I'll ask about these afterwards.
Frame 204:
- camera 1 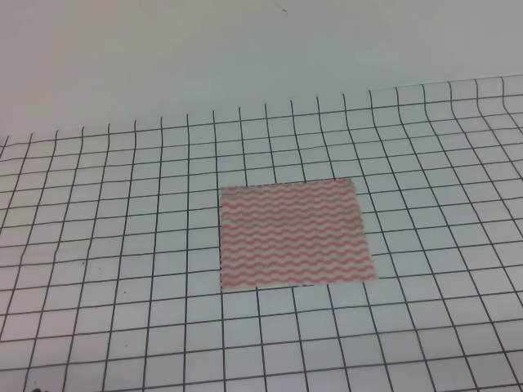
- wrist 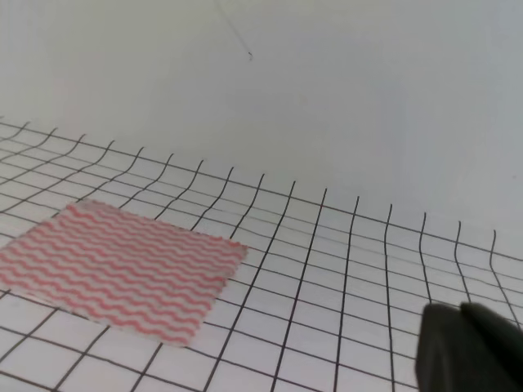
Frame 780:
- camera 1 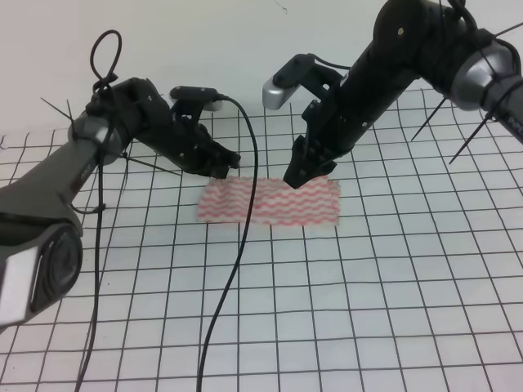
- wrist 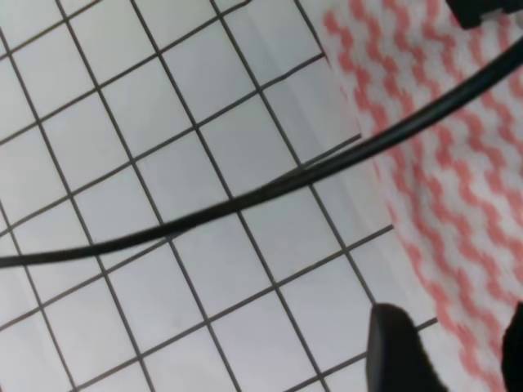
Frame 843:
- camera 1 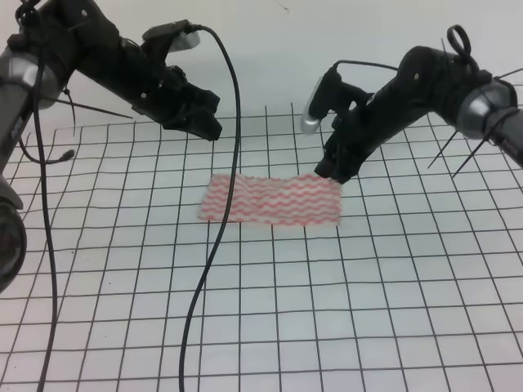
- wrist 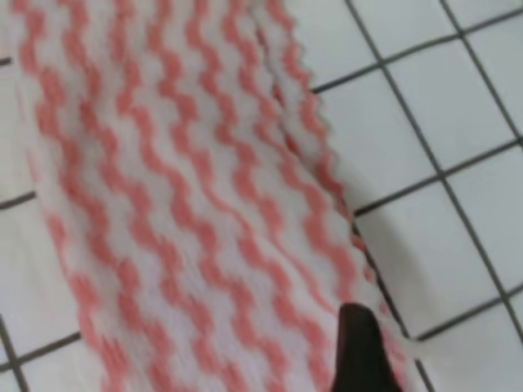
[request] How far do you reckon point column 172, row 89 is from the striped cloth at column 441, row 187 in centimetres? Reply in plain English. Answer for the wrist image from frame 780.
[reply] In the real scene, point column 172, row 89 and the striped cloth at column 441, row 187 are separated by 15.5 cm, point to point.
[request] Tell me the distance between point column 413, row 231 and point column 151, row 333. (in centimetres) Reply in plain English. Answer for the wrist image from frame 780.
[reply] A straight line from point column 413, row 231 to point column 151, row 333 would be 15.4 cm long.
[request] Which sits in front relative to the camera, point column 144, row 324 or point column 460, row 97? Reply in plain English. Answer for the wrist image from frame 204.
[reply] Looking at point column 144, row 324 and point column 460, row 97, the camera sits closer to point column 144, row 324.
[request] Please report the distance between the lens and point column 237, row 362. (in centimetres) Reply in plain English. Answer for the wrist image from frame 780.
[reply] The distance between the lens and point column 237, row 362 is 27.1 cm.
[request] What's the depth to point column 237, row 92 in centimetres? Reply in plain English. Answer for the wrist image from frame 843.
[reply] The range from the camera to point column 237, row 92 is 18.4 cm.
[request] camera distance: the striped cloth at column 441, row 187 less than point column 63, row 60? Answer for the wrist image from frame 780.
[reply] yes
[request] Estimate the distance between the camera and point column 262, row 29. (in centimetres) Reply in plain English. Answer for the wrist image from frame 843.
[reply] The image puts point column 262, row 29 at a depth of 18.8 cm.
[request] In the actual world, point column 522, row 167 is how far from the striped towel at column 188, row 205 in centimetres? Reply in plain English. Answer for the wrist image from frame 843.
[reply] The distance of point column 522, row 167 from the striped towel at column 188, row 205 is about 12.8 cm.
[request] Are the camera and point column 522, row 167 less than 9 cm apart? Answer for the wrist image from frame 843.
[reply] no
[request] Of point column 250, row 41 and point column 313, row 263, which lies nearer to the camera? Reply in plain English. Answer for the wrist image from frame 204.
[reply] When point column 250, row 41 and point column 313, row 263 are compared by distance to the camera, the closer is point column 313, row 263.
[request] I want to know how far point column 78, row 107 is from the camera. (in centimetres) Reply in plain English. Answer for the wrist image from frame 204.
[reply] Point column 78, row 107 sits 77.5 cm from the camera.
